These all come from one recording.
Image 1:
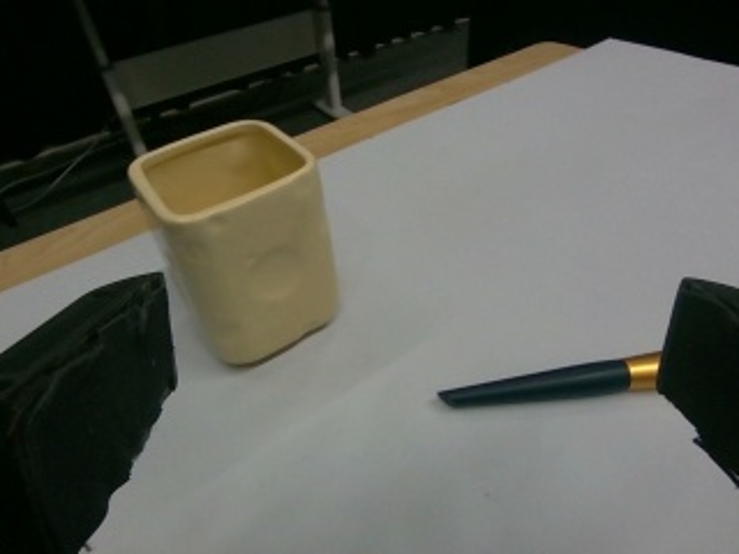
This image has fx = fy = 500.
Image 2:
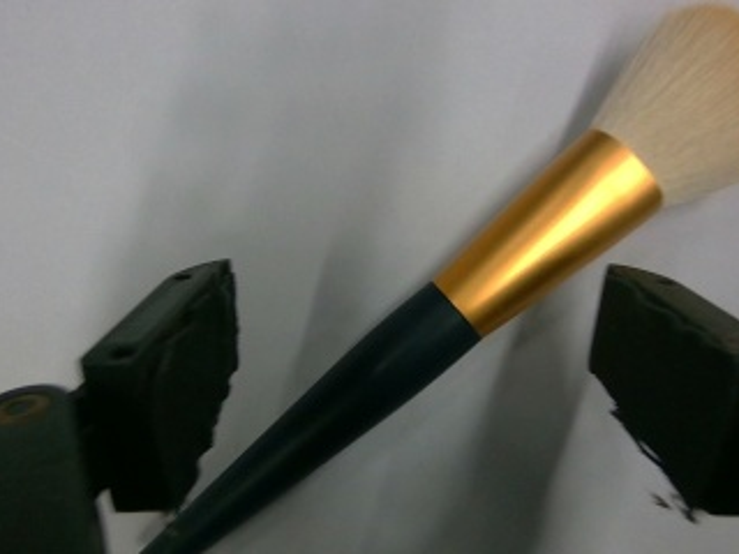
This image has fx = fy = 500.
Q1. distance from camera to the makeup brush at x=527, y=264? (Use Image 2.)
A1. About 10.2 centimetres from the camera.

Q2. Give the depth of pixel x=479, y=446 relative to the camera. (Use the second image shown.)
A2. Estimated at 11.7 centimetres.

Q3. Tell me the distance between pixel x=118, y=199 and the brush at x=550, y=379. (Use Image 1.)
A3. Estimated: 169.5 centimetres.

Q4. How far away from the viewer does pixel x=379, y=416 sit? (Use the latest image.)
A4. About 11.0 centimetres.

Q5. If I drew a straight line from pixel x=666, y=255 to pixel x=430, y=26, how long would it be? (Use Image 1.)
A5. Around 258.9 centimetres.

